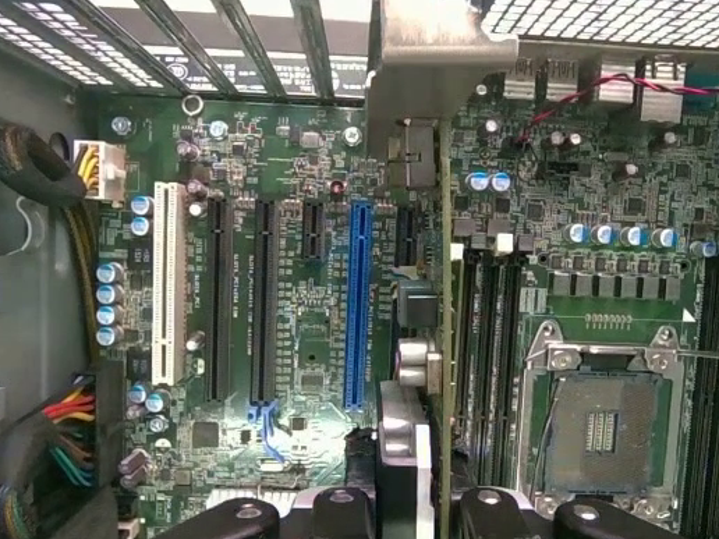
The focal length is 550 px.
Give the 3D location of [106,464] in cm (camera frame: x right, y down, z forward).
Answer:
(-10.6, 8.2, 23.1)

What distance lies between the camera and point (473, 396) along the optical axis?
248 millimetres

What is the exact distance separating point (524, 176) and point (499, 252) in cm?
4.0

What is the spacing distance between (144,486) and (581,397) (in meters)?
0.205

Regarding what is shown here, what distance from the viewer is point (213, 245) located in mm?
242

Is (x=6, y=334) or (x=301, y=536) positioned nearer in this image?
(x=301, y=536)

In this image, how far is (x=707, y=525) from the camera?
24.8cm

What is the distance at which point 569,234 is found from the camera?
0.238 meters

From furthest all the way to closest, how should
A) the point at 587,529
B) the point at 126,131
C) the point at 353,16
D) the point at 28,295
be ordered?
1. the point at 126,131
2. the point at 28,295
3. the point at 353,16
4. the point at 587,529

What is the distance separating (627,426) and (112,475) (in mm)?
233

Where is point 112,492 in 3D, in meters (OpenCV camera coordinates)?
(-0.102, 0.092, 0.226)

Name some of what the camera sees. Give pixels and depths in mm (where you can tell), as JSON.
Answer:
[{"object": "metal bracket", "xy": [442, 57]}, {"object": "motherboard", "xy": [269, 294], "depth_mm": 243}, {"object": "gpu", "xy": [438, 294]}]

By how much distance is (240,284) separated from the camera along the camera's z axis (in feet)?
0.804

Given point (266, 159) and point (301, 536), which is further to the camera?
point (266, 159)

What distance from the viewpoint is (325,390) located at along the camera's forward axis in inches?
9.76

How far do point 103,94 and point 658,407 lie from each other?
286 mm

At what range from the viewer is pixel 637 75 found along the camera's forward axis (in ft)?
0.706

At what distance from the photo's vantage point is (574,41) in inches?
8.10
